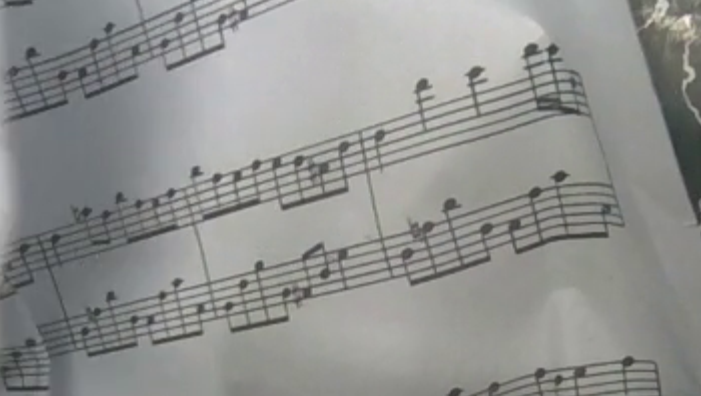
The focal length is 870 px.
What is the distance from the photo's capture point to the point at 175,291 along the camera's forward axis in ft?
0.592

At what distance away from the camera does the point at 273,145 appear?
0.555 ft

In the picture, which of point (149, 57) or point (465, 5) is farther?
point (149, 57)

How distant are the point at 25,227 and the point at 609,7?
0.129 meters

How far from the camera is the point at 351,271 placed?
0.165 metres

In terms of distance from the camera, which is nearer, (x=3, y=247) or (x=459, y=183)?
(x=459, y=183)

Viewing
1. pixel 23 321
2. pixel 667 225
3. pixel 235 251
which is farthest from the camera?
pixel 23 321

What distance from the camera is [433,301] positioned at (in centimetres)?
15.9

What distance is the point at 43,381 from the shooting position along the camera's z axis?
19.6 cm

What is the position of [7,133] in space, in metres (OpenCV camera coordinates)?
(-0.072, -0.013, 0.193)

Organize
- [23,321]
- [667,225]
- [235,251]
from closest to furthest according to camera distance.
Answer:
[667,225], [235,251], [23,321]

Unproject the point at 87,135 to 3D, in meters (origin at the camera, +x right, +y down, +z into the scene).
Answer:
(-0.053, -0.012, 0.185)

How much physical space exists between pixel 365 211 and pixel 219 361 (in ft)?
0.149

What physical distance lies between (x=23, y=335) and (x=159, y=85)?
0.066 metres

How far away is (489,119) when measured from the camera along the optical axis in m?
0.153

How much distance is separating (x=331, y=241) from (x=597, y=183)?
0.167 ft

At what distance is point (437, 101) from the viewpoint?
6.15 inches

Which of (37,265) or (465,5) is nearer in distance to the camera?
(465,5)

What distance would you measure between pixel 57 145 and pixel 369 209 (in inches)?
2.77

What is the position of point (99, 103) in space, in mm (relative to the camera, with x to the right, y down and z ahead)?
(-50, -18, 183)

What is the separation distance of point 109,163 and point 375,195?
0.058 meters

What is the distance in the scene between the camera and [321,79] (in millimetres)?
164

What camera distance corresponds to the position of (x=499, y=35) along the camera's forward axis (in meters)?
0.151
